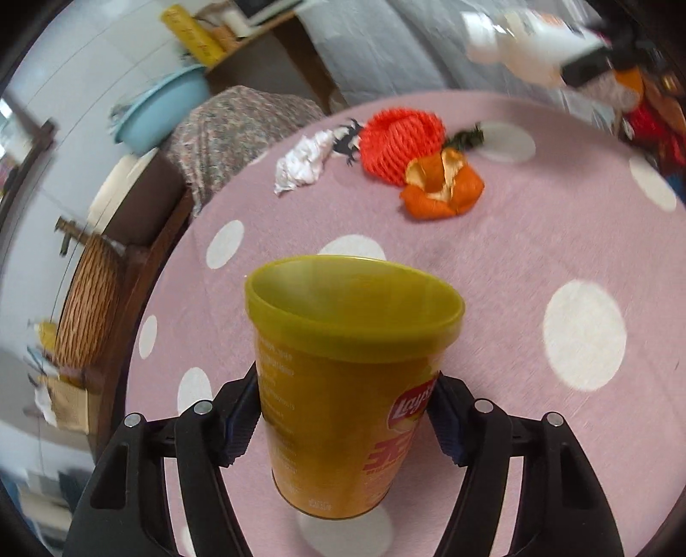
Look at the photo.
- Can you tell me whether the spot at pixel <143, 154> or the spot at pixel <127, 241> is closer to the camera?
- the spot at pixel <127, 241>
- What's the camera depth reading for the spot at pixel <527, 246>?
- 5.8 inches
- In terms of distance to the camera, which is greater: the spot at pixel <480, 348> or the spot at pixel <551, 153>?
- the spot at pixel <551, 153>
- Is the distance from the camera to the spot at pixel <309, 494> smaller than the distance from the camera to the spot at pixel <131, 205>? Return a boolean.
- true
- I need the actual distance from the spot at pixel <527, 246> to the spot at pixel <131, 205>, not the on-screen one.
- 24.4 inches
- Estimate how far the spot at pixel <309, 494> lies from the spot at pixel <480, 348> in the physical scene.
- 4.7 inches
